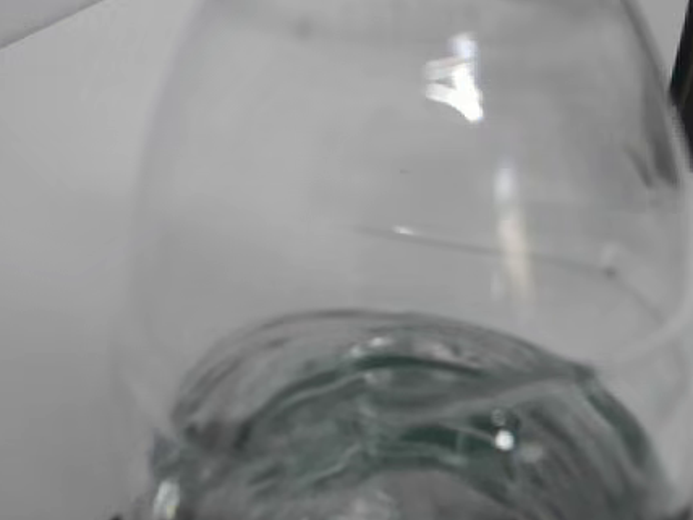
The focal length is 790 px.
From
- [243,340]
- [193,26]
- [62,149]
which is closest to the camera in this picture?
[243,340]

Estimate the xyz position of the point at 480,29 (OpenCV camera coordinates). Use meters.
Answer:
(0.070, -0.121, 0.419)

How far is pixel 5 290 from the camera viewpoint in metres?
0.273

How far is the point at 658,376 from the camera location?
0.711ft

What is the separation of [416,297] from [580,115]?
14.4 cm

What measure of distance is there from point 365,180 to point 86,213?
0.349 ft

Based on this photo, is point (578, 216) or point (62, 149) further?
point (62, 149)

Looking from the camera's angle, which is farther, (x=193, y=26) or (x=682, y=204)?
(x=193, y=26)

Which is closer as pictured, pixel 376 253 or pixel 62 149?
pixel 376 253

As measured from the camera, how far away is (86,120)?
0.374m

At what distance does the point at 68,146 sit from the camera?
0.354 meters

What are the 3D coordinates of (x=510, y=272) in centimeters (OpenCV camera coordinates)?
(5.4, 0.4, 25.8)

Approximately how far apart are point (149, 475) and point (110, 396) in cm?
3.5

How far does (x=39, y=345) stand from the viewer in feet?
0.818

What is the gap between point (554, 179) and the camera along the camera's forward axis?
0.304 meters

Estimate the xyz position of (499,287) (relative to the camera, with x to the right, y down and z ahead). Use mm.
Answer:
(49, 9, 252)

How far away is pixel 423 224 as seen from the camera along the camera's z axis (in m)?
0.284

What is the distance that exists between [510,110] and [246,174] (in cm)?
12.0

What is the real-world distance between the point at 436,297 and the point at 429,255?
25mm

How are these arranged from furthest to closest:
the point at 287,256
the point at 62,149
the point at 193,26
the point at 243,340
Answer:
the point at 193,26 → the point at 62,149 → the point at 287,256 → the point at 243,340

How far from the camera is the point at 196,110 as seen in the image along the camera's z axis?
0.365m

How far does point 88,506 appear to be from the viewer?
0.198 meters

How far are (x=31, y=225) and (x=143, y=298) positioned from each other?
0.071 metres
